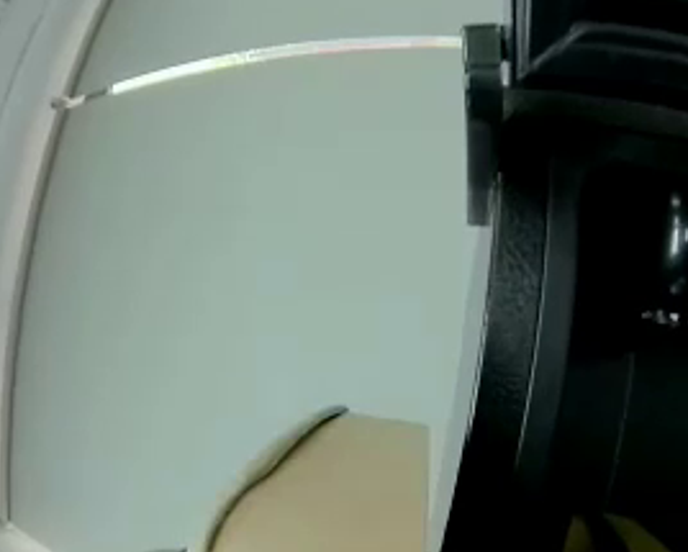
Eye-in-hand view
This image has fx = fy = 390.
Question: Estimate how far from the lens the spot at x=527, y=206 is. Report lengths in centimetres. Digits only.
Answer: 15.1

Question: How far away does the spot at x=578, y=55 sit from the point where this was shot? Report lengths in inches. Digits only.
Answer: 4.2

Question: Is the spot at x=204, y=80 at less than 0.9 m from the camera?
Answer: no

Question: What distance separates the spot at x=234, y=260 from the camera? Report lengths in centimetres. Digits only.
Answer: 97.3

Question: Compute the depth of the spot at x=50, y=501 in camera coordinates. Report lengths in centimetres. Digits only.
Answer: 95.8

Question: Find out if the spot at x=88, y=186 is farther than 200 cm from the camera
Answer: no

